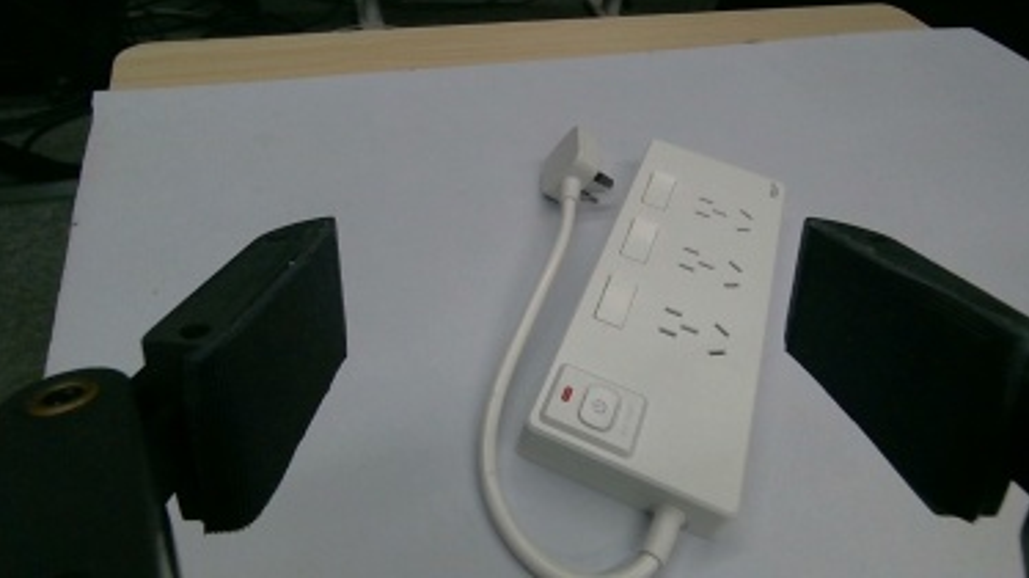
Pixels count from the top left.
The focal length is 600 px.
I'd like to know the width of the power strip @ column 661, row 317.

85 mm

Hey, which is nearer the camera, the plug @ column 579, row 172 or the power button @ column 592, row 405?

the power button

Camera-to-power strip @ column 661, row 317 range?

277 mm

